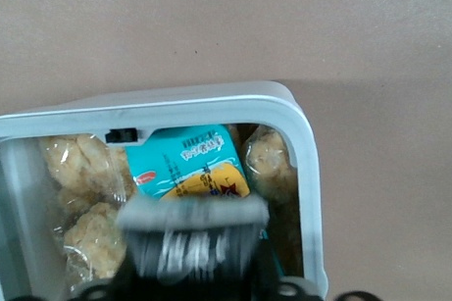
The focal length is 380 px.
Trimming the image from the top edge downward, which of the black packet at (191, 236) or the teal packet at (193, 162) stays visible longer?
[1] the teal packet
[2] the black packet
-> 2
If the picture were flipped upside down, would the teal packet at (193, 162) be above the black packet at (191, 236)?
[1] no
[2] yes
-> 1
